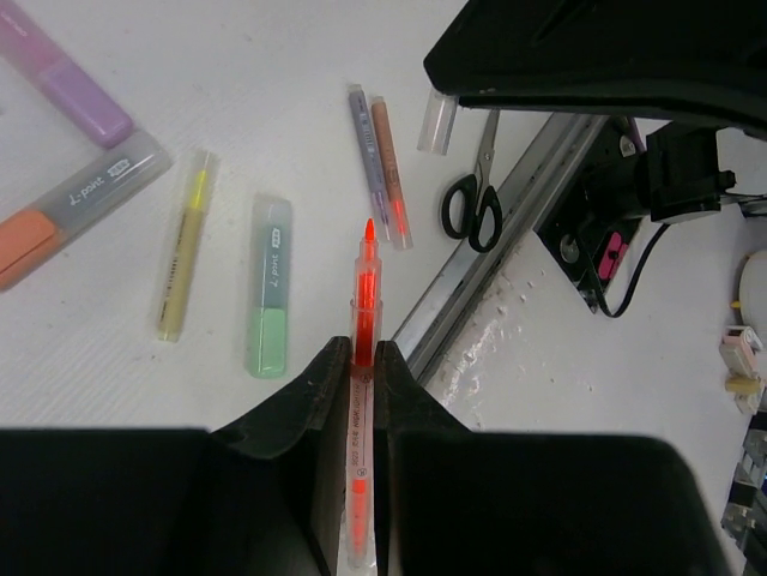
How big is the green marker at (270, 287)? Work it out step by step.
True size ≈ 11.8 cm
Edges: (266, 377), (274, 198)
Size in pixels = √((274 - 266)² + (377 - 198)²) = 179 px
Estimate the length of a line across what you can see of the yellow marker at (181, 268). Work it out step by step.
True size ≈ 11.9 cm
Edges: (166, 340), (207, 152)
Size in pixels = √((207 - 166)² + (340 - 152)²) = 192 px
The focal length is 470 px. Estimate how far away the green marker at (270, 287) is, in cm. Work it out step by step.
Distance from the camera = focal length × true size / size in pixels = 470 × 11.8 / 179 = 31.0 cm
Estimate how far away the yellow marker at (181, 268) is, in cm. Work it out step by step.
Distance from the camera = focal length × true size / size in pixels = 470 × 11.9 / 192 = 29.1 cm
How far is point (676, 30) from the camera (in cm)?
9.0
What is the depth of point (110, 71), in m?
0.27
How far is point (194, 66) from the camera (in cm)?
29.4
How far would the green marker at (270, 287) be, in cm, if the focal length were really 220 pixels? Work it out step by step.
Distance from the camera = focal length × true size / size in pixels = 220 × 11.8 / 179 = 14.5 cm
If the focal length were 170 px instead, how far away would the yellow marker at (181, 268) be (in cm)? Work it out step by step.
Distance from the camera = focal length × true size / size in pixels = 170 × 11.9 / 192 = 10.5 cm
